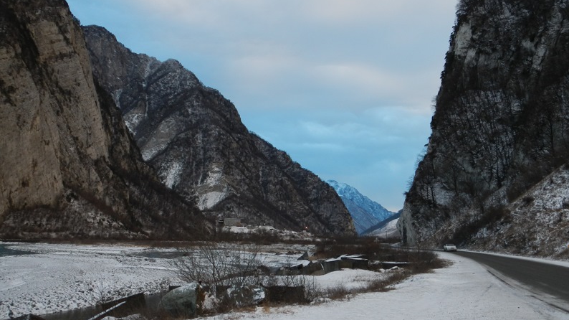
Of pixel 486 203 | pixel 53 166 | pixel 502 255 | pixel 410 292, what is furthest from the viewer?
pixel 53 166

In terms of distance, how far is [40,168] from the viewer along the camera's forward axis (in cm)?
6835

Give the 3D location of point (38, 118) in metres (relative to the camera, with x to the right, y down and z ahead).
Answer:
(-36.95, -6.27, 70.16)

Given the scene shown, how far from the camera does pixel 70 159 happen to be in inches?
3156

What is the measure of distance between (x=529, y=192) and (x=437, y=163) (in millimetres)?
28740

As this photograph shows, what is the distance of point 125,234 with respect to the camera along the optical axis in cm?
7755

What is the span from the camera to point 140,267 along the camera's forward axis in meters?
33.5

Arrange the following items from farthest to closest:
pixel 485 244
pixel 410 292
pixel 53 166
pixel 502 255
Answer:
1. pixel 53 166
2. pixel 485 244
3. pixel 502 255
4. pixel 410 292

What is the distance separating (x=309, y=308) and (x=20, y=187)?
62.5 metres

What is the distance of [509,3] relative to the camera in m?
72.0

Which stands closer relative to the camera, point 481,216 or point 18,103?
point 481,216

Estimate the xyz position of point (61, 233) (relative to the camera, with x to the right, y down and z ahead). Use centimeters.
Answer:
(-3140, 1041, 6554)

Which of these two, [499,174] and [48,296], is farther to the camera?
[499,174]

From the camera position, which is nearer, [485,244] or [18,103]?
[485,244]

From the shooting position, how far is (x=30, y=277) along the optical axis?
24.9 m

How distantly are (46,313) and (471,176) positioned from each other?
6088 cm

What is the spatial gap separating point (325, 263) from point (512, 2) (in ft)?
198

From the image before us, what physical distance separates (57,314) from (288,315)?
36.7 feet

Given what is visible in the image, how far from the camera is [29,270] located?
26668mm

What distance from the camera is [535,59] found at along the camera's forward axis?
61.3 meters

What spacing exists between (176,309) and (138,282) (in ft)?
45.3

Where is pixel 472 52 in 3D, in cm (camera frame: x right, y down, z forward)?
(3111, -1781, 7513)

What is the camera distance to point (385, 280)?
74.7 feet
